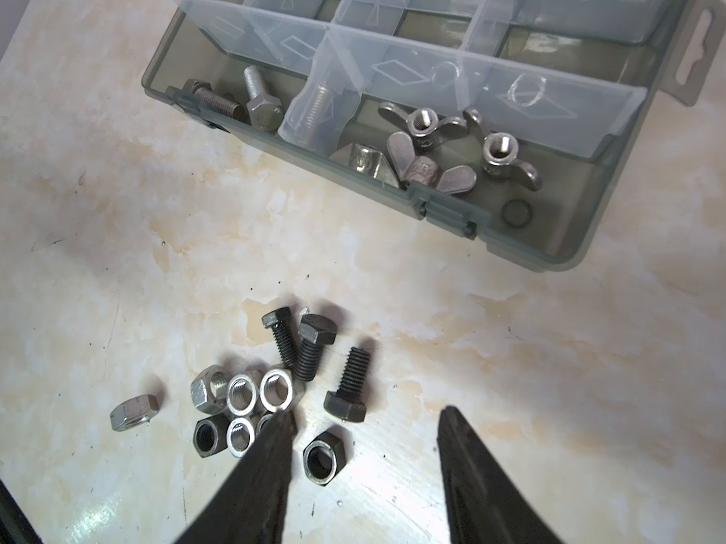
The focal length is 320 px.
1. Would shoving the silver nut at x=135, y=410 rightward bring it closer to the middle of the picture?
yes
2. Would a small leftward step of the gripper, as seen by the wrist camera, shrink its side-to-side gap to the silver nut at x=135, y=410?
yes
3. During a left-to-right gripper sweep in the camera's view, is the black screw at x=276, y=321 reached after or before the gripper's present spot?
before
